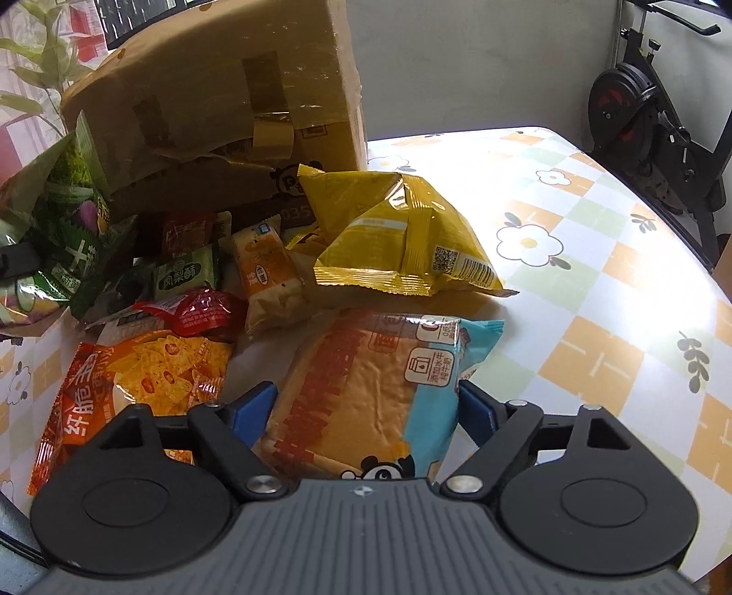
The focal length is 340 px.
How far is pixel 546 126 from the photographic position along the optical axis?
135.3 centimetres

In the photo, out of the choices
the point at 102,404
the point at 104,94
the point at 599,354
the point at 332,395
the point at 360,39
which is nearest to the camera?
the point at 332,395

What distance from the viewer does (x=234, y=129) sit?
0.779 ft

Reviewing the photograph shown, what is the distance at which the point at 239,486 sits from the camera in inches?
2.18

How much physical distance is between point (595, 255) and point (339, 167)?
222mm

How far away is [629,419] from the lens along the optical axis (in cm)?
13.5

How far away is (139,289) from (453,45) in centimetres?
147.7

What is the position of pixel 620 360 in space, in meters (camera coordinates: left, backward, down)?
(-0.153, -0.160, 0.034)

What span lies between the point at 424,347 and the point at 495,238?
0.172 m

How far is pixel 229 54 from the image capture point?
0.191 m

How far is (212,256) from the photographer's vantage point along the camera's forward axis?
0.274 meters

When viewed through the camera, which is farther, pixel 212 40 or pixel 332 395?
pixel 212 40

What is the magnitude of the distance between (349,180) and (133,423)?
18.2 cm

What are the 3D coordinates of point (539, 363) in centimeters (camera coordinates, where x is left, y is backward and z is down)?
(-9.9, -17.4, 3.4)

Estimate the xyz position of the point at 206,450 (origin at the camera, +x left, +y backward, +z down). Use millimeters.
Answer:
(38, -70, 35)

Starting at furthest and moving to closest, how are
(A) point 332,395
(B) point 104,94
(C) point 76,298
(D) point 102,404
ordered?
1. (C) point 76,298
2. (B) point 104,94
3. (D) point 102,404
4. (A) point 332,395

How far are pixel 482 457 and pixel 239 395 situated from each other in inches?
6.60

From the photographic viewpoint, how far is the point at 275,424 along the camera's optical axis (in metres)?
0.113

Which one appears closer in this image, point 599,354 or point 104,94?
point 599,354

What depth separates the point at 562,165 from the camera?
1.116 ft

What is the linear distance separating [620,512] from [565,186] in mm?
353

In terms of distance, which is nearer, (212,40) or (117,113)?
(212,40)

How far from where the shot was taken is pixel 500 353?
0.608ft
